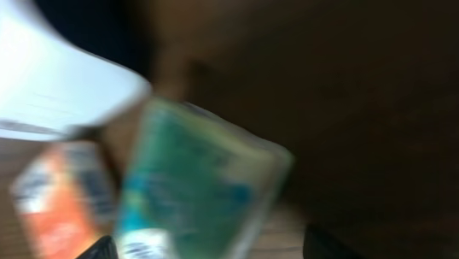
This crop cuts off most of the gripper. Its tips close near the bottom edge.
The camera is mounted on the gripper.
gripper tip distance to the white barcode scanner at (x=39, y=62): 89 millimeters.
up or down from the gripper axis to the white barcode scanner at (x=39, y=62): Up.
